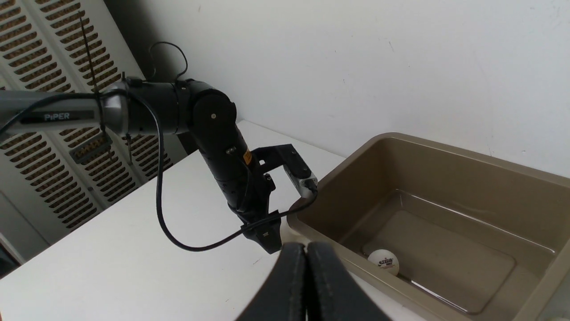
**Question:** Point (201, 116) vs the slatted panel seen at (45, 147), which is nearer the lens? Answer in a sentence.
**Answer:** I'd say point (201, 116).

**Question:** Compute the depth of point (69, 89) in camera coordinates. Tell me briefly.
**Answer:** Depth: 106 centimeters.

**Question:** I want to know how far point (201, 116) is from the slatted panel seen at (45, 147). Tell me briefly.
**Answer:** Somewhere around 87 centimeters.

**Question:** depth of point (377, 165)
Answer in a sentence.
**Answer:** Its depth is about 64 centimeters.

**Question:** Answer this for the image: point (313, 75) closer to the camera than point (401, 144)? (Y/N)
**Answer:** N

